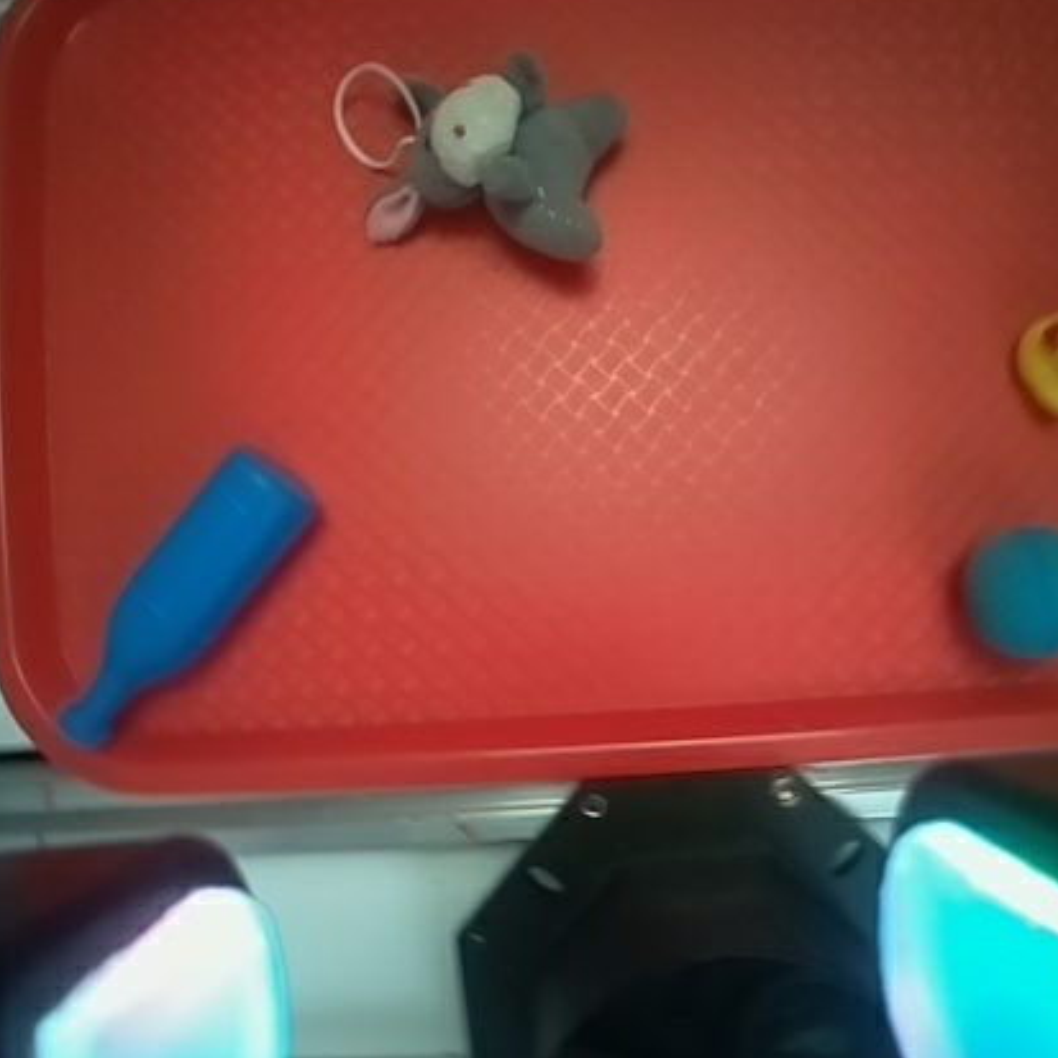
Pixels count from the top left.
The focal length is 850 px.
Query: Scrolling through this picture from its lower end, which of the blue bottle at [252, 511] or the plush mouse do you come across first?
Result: the blue bottle
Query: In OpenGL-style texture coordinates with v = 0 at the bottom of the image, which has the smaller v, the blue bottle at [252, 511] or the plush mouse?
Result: the blue bottle
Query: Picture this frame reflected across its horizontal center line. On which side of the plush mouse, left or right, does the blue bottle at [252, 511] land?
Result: left
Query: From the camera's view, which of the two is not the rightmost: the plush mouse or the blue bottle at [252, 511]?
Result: the blue bottle
